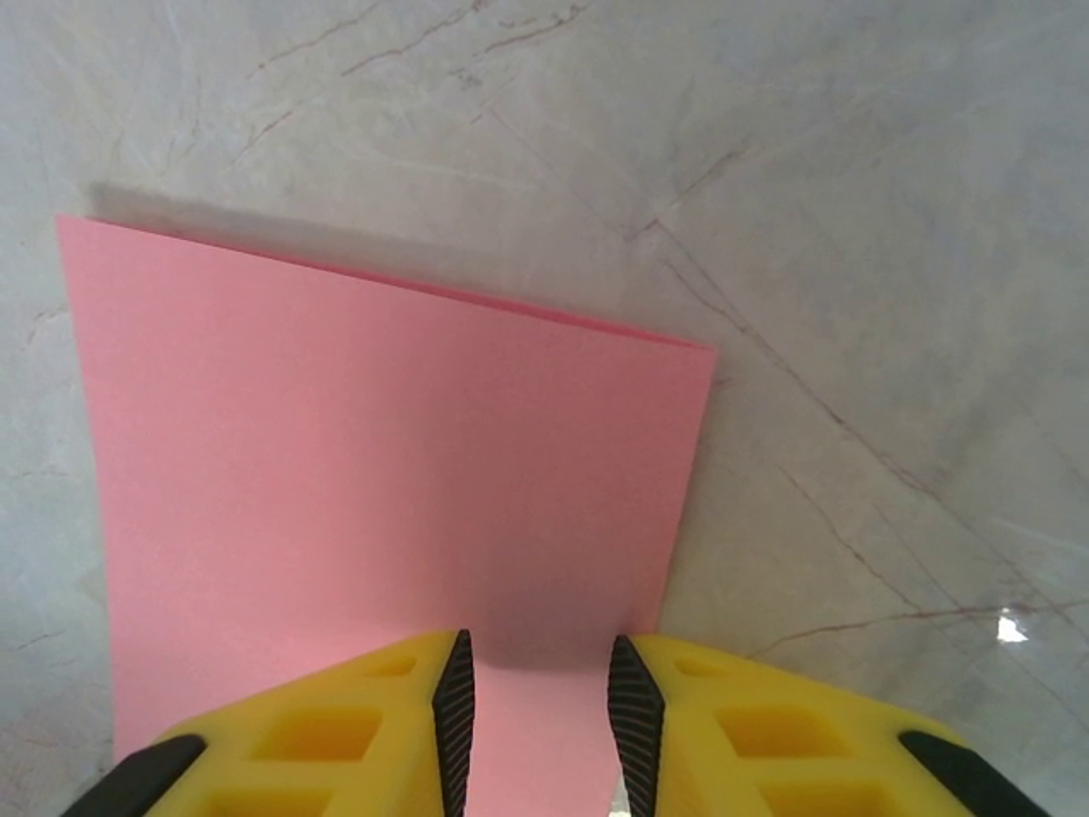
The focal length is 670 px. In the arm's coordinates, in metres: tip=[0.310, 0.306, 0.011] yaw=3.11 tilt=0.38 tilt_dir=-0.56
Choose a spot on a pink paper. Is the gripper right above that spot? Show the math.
Pink paper: pixel (349, 467)
Going straight down, the gripper lands at: (551, 656)
Error right in the picture ≈ -0.030 m
Error up in the picture ≈ 0.025 m
Picture right, in the arm's axes = (cos(yaw), sin(yaw)) = (cos(3.11), sin(3.11)) = (-1.000, 0.032)
Picture up, in the arm's axes = (-sin(yaw), cos(yaw)) = (-0.032, -1.000)
Move = error right * picture right + error up * picture up = -0.030 * (-1.000, 0.032) + 0.025 * (-0.032, -1.000) = (0.029, -0.026) m
Goal = tip + move = (0.310, 0.306) + (0.029, -0.026) = (0.339, 0.280) m
Length of the move = sqrt(0.029^2 + (-0.026)^2) = 0.039 m
Lined up (within 0.02 m)? 0.039 >= 0.02, so no
